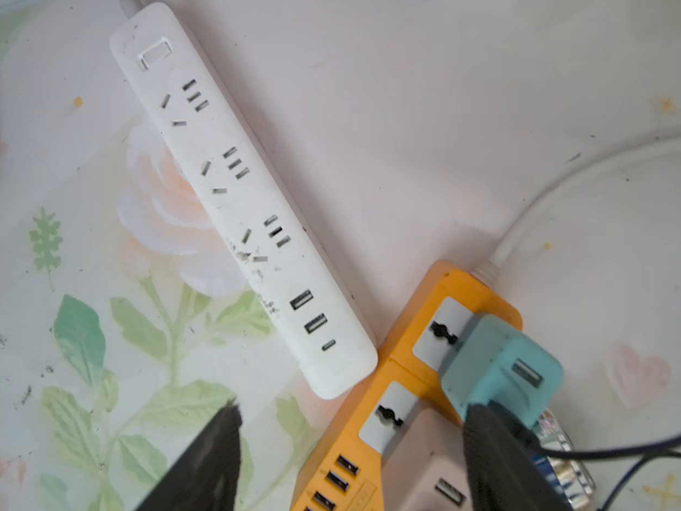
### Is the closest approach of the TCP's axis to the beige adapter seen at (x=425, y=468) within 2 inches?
no

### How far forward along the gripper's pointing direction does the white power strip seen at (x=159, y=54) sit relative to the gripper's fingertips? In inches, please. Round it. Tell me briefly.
6 inches more.

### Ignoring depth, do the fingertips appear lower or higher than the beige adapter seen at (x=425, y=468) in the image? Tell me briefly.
In the image, the fingertips appear higher than the beige adapter seen at (x=425, y=468).

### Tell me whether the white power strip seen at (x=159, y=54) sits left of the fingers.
yes

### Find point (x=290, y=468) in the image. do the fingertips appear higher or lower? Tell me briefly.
In the image, the fingertips appear higher than point (x=290, y=468).

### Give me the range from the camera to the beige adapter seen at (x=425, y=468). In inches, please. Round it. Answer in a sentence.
Its depth is about 6 inches.

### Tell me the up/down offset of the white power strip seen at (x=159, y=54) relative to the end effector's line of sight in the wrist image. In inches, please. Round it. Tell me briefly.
Around 3 inches up, I think.

